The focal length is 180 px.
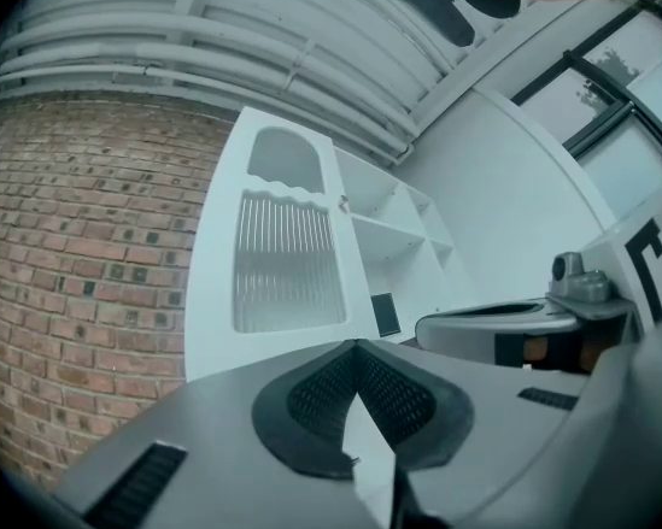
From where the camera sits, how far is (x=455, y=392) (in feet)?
0.147

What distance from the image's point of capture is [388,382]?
7.1cm

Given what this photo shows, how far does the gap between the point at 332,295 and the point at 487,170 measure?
130.7 cm

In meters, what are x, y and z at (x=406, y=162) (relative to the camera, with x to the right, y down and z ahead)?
(0.668, -0.923, 1.394)

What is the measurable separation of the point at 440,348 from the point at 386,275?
71.6cm

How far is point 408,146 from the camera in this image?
46.94 inches

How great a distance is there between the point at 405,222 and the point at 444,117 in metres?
1.237

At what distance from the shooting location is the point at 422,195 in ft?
2.822

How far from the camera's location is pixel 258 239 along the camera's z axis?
294 millimetres

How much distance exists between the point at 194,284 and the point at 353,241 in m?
0.298

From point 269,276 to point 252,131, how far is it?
370 millimetres

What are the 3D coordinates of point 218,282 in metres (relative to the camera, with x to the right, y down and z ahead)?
(-0.150, 0.025, 0.228)

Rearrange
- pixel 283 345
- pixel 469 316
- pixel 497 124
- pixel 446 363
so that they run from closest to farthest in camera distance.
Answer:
pixel 446 363 < pixel 469 316 < pixel 283 345 < pixel 497 124

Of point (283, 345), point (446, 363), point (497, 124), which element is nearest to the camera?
point (446, 363)

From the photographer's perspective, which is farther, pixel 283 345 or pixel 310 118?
pixel 310 118

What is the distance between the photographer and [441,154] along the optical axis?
1107 mm

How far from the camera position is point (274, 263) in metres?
0.293

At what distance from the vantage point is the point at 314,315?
11.40 inches

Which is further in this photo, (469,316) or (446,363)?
(469,316)

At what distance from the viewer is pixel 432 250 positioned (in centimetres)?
62.9

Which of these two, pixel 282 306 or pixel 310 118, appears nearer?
pixel 282 306

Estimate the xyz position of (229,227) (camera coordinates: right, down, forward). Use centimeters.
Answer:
(-15.8, -5.6, 26.4)

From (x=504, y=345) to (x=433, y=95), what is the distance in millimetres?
1875
